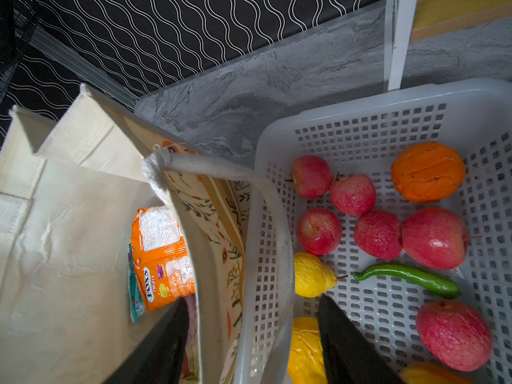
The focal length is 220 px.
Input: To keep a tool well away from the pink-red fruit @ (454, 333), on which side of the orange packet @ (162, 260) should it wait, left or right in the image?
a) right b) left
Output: b
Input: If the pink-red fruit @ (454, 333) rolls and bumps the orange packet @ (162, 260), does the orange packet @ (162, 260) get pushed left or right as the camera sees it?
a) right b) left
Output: b
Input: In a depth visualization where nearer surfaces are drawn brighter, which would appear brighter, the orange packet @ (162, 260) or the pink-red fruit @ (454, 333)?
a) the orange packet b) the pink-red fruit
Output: b
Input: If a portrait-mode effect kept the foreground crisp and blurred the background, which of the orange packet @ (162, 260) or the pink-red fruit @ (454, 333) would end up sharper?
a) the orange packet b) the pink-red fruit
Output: b
